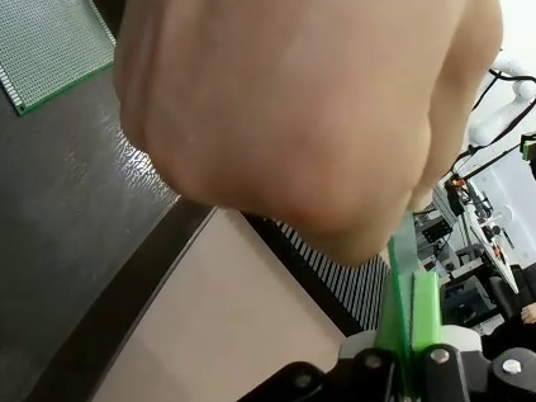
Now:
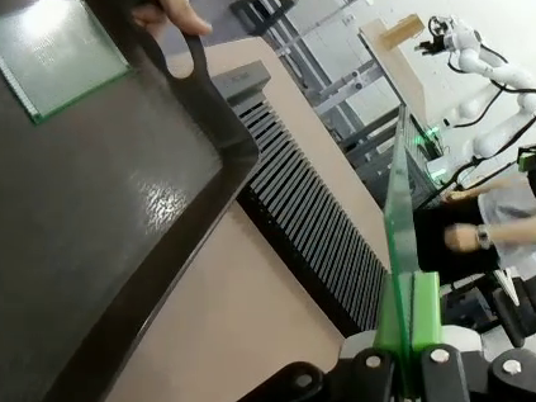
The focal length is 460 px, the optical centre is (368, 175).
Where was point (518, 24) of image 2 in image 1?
[512, 13]
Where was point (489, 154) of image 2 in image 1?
[485, 142]
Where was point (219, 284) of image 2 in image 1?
[213, 287]
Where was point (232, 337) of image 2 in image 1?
[228, 343]
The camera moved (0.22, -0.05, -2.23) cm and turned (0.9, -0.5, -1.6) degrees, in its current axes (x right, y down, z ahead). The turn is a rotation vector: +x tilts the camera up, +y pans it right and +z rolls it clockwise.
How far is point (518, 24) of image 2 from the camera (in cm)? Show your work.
Same point in image 1: (512, 13)
Lens distortion: too large to triangulate
Depth ~ 363.7 cm
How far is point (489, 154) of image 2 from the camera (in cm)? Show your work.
Same point in image 1: (485, 142)
Lens distortion: small
With the camera's turn undone = (485, 142) rotated by (-0.9, 0.5, 1.6) degrees = (490, 153)
Shift in x = 490 - 489 = 1 px, too small to triangulate
Depth ~ 236.6 cm
